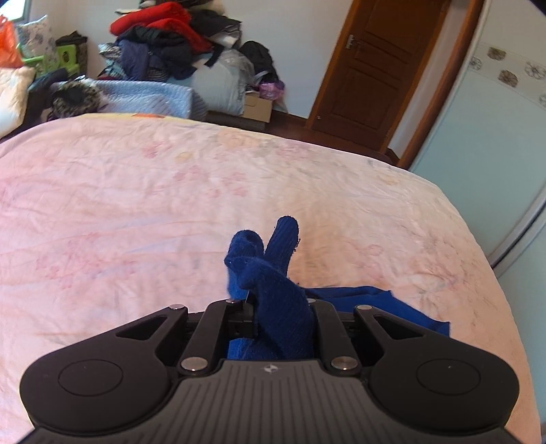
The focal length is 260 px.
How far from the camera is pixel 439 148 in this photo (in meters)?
1.07

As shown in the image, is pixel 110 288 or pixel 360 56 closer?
pixel 110 288

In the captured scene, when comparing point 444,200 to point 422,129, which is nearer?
point 444,200

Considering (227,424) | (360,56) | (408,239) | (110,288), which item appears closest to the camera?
(227,424)

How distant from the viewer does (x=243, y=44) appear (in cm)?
171.7

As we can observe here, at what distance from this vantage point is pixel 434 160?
1.11m

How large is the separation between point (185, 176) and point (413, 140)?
4.459ft

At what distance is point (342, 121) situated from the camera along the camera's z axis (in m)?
2.23

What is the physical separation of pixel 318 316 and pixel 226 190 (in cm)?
34.7

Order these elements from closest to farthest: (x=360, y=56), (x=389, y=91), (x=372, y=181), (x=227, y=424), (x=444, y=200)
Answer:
(x=227, y=424) → (x=372, y=181) → (x=444, y=200) → (x=360, y=56) → (x=389, y=91)

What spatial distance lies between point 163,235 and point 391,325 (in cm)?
29.3

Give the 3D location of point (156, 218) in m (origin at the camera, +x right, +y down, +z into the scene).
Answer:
(-0.153, -0.011, 0.325)

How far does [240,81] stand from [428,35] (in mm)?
1853

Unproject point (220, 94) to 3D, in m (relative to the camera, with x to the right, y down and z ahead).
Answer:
(-0.330, -0.890, 1.543)

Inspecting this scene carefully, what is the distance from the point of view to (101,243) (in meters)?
0.27

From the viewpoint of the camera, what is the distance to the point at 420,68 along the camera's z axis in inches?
70.01

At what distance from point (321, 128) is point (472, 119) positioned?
62.55 inches

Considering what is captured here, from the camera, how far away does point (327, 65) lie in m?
1.89

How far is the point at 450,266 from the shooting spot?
424 millimetres

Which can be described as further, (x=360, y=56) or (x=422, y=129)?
(x=360, y=56)

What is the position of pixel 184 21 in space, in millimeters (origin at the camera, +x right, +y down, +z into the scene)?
(-524, -1258, 1133)

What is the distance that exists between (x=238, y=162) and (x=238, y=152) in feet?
0.11

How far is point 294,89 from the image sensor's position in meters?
2.05
